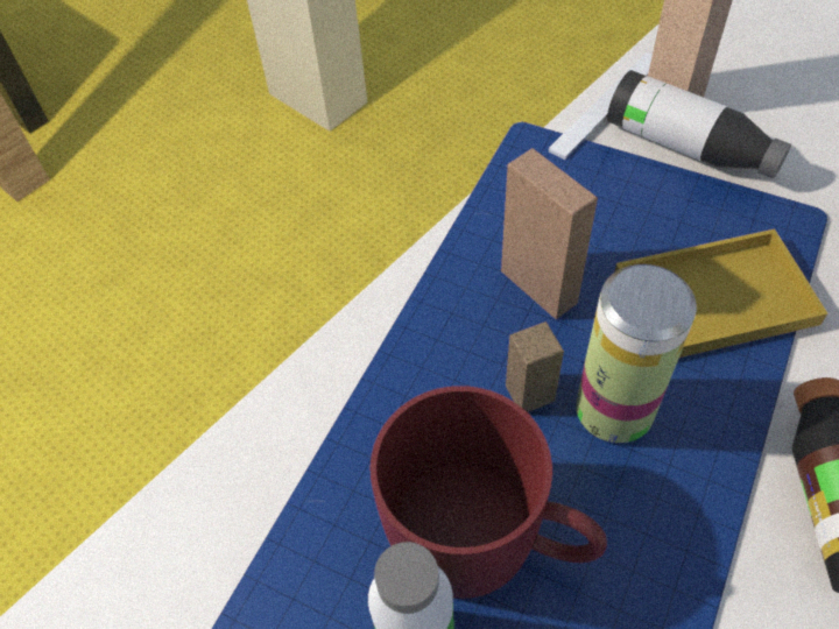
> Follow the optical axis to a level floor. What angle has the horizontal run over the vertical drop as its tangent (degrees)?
35
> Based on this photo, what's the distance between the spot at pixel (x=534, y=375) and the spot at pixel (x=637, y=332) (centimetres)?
9.9
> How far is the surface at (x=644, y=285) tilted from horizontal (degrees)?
0
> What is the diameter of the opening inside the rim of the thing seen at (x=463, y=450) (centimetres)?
9.3
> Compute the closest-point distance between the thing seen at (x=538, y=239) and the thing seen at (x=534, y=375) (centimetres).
4.9
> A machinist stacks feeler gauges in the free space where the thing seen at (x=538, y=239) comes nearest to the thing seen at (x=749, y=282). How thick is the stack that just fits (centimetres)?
3.6
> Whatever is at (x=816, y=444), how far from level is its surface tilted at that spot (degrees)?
50
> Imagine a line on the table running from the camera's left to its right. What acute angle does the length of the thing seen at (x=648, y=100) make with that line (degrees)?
35
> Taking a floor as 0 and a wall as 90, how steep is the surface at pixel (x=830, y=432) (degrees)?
28
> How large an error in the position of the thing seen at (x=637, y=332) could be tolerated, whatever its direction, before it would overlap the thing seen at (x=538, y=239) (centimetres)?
5.7
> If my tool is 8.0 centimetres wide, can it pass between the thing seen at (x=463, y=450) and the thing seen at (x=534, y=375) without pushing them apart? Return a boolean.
False
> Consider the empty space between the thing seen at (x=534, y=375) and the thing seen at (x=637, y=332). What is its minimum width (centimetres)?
1.4
